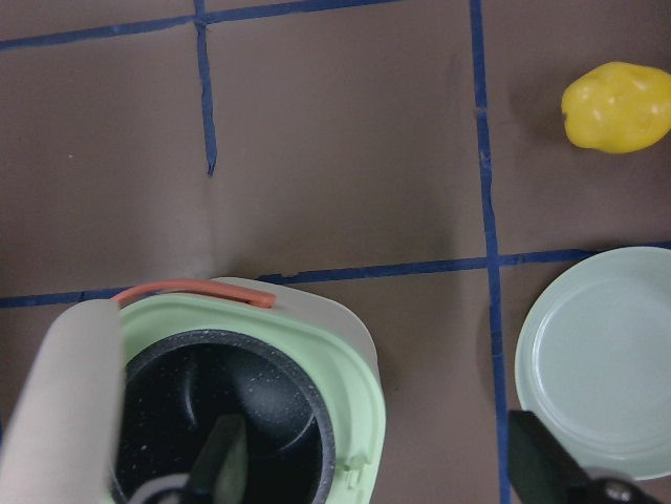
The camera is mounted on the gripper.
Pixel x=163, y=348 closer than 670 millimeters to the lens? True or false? True.
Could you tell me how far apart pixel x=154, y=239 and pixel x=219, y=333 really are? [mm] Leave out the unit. 213
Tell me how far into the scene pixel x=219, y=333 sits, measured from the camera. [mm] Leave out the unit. 276
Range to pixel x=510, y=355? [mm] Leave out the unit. 435
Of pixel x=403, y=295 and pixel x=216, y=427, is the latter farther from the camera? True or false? False.
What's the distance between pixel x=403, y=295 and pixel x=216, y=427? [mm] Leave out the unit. 315
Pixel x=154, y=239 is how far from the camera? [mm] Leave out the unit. 452
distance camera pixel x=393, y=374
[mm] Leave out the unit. 444
